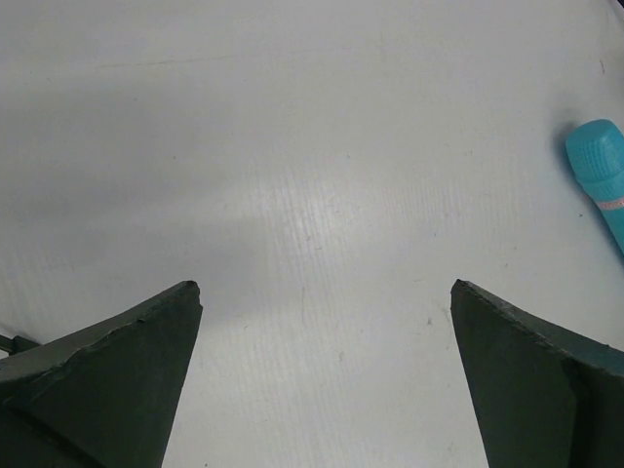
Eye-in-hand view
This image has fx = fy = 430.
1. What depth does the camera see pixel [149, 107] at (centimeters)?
Pixel [149, 107] sits about 26.0 cm away.
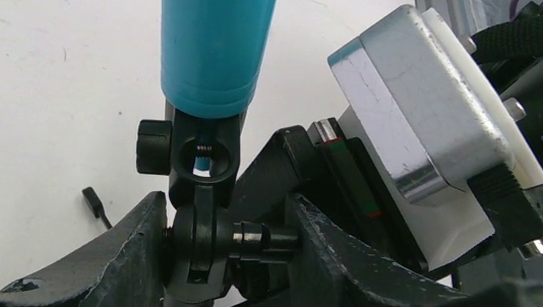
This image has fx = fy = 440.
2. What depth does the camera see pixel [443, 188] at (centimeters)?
Pixel [443, 188] sits about 10.6 cm away.
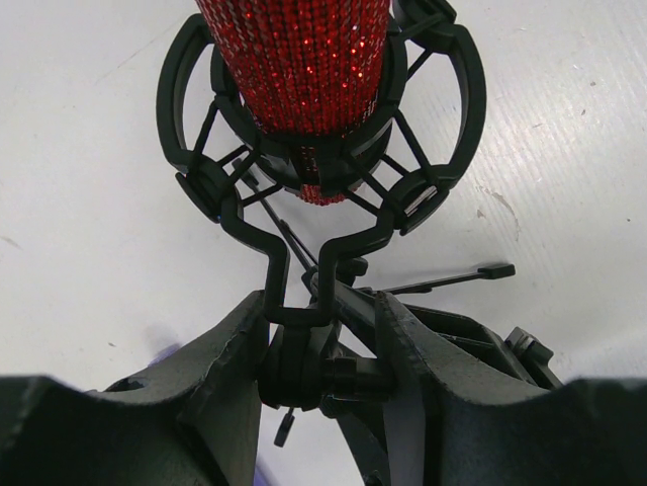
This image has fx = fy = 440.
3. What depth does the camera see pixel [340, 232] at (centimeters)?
Pixel [340, 232] sits about 30.6 cm away.
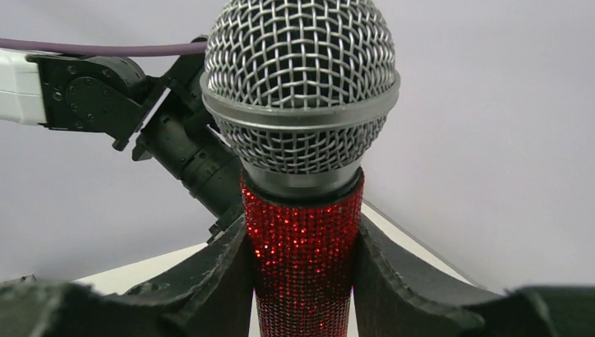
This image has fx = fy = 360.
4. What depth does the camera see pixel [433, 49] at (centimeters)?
Pixel [433, 49] sits about 59.4 cm away.
